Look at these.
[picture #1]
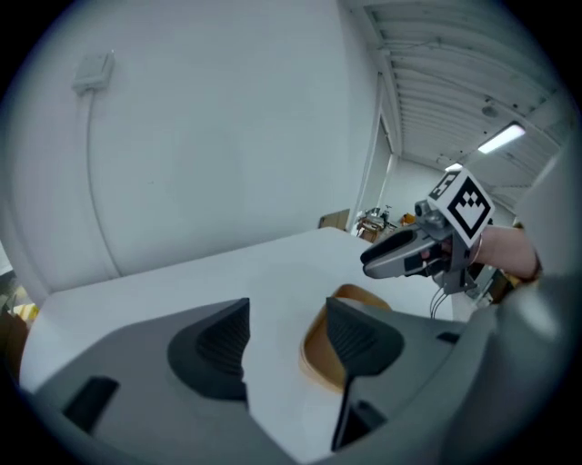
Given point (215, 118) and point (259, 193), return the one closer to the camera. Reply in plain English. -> When point (215, 118) and point (259, 193) are compared by distance to the camera, the closer is point (215, 118).
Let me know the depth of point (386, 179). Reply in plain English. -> In camera coordinates, point (386, 179) has a depth of 3932 millimeters.
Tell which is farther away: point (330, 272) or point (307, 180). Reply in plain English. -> Looking at point (330, 272) and point (307, 180), the one further back is point (307, 180).
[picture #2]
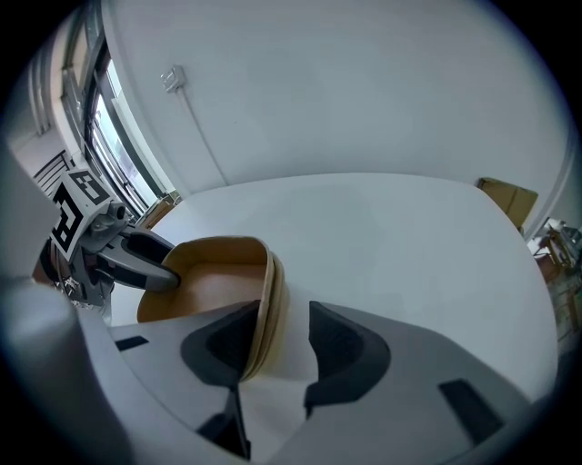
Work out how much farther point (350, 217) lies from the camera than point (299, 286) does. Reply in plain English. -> Point (350, 217) is more remote from the camera than point (299, 286) by 57 millimeters.
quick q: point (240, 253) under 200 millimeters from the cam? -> yes
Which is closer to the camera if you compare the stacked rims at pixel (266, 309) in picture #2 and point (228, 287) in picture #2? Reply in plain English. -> The stacked rims at pixel (266, 309) in picture #2 and point (228, 287) in picture #2 differ in depth, and the closer of them is the stacked rims at pixel (266, 309) in picture #2.
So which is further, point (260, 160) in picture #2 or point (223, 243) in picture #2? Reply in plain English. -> When point (260, 160) in picture #2 and point (223, 243) in picture #2 are compared by camera distance, the farther is point (260, 160) in picture #2.
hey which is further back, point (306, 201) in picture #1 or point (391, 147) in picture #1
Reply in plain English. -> Of point (306, 201) in picture #1 and point (391, 147) in picture #1, the more remote from the camera is point (391, 147) in picture #1.
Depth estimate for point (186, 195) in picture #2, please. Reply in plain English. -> Point (186, 195) in picture #2 is at a depth of 672 millimeters.
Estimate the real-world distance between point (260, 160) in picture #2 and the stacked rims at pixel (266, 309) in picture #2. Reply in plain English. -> In the real scene, point (260, 160) in picture #2 and the stacked rims at pixel (266, 309) in picture #2 are separated by 508 millimeters, point to point.
